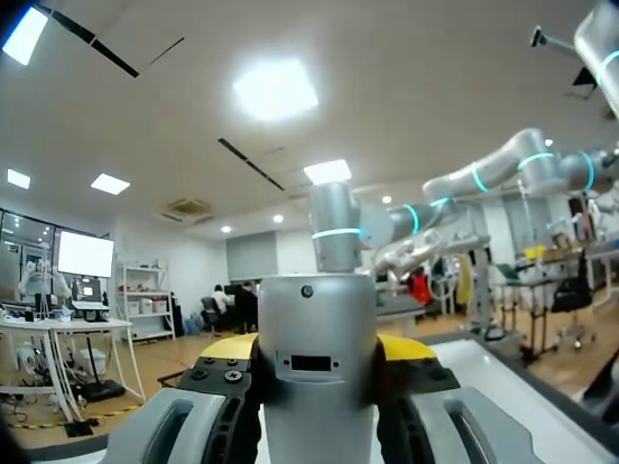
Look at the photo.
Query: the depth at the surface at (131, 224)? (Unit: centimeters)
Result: 395.8cm.
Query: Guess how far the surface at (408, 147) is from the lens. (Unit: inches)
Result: 114.3in.
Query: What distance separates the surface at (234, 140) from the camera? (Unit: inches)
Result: 99.1in.
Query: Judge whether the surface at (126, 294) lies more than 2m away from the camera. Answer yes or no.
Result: Yes.
